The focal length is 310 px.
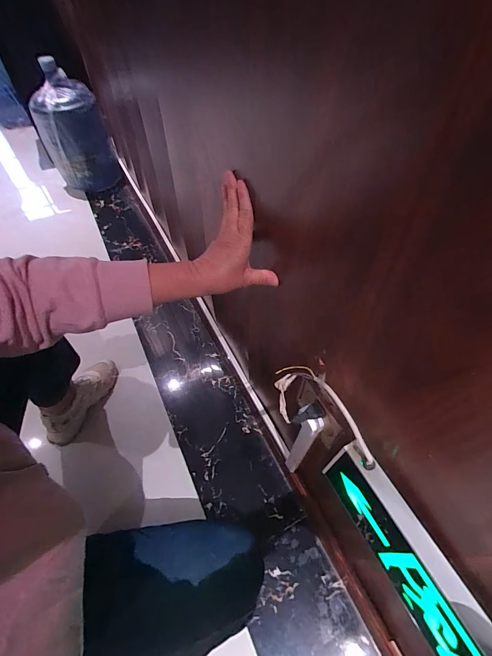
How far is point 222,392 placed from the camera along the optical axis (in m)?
0.87

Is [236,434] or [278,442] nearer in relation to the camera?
[278,442]

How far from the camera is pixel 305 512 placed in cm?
67.8

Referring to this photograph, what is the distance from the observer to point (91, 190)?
54.93 inches

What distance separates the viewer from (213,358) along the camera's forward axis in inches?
36.31

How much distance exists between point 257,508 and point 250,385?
271 mm

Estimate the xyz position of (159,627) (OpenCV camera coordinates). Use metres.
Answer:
(-0.115, 0.398, 0.413)

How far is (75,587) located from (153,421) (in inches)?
22.75

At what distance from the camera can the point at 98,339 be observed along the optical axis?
0.97 meters

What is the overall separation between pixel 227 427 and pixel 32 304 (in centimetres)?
57.4

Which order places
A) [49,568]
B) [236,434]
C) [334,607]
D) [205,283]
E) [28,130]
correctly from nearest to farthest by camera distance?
[49,568]
[205,283]
[334,607]
[236,434]
[28,130]

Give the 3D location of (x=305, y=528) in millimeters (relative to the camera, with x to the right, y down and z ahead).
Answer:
(127, 430, 665)

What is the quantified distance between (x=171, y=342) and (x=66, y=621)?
754 millimetres

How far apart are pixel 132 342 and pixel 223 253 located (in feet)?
2.18

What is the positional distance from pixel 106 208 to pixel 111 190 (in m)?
0.09

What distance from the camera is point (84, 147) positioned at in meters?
1.26

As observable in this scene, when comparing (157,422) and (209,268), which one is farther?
(157,422)

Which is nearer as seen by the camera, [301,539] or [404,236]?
[404,236]

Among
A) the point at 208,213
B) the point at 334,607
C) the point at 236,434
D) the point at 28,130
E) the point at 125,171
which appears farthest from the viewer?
the point at 28,130

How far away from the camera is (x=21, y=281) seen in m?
0.34

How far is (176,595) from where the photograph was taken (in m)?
0.43

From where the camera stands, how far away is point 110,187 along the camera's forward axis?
137.3 cm

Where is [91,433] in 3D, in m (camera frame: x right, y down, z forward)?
(-0.401, 0.272, 0.803)
